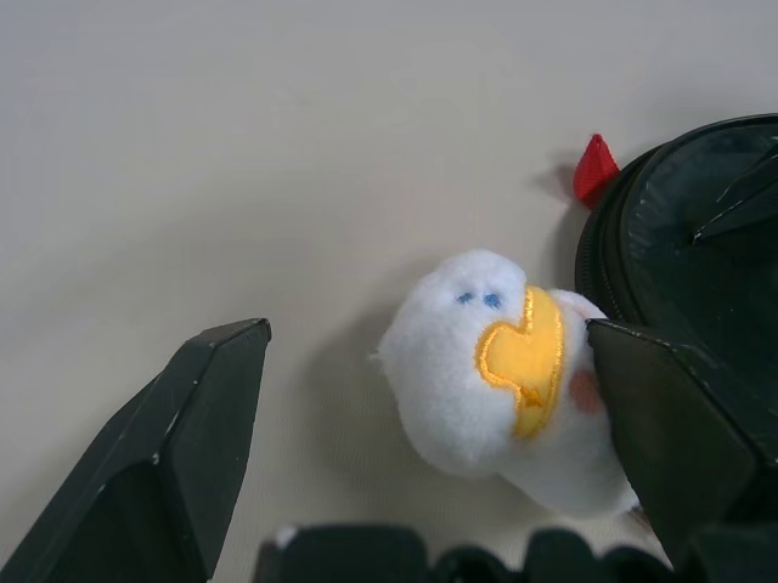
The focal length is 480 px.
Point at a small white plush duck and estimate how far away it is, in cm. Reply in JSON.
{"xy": [505, 377], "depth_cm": 9.6}
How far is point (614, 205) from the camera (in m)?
0.156
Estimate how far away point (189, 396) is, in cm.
6.5
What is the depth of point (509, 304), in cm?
10.4
